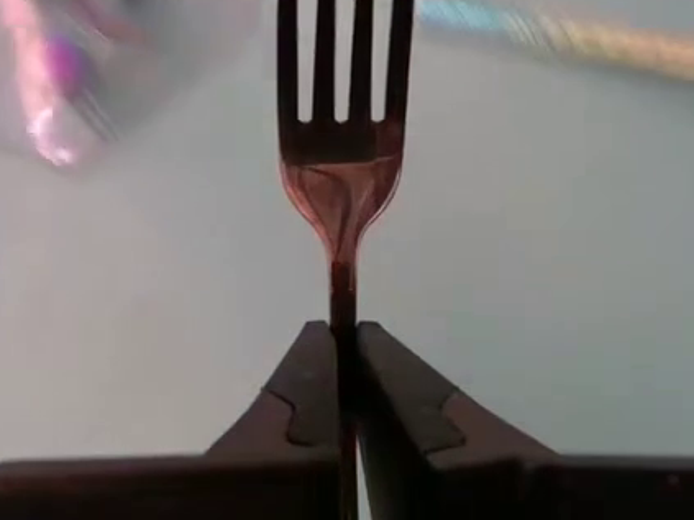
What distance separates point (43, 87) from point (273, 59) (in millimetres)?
155

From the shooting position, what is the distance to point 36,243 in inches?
10.41

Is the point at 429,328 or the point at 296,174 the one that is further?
the point at 429,328

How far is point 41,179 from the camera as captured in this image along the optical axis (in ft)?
0.902

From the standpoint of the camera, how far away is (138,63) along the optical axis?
261 millimetres

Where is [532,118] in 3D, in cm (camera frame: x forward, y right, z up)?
(18.2, 6.0, 4.6)

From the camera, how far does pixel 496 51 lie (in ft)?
0.631

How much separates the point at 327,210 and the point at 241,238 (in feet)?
0.393

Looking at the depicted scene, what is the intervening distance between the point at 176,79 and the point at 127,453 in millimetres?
172

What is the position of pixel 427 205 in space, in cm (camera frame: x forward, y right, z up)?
(18.9, 2.7, 1.9)

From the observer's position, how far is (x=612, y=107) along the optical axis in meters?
0.174

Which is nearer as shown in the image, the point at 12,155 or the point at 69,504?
the point at 69,504

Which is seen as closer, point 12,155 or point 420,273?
point 420,273

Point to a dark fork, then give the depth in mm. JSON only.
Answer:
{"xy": [342, 156], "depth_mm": 102}

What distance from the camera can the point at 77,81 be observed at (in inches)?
10.95

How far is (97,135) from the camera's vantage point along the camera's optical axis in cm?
26.3

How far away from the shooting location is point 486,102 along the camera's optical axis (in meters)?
0.190

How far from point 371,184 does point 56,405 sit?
209 mm
